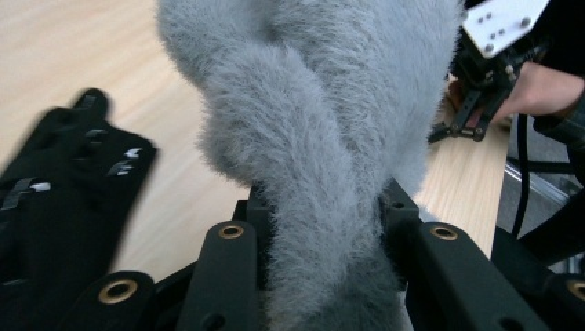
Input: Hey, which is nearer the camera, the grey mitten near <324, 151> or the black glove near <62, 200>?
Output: grey mitten
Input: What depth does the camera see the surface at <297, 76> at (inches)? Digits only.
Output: 3.3
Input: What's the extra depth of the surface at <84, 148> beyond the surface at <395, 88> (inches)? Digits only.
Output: 5.7
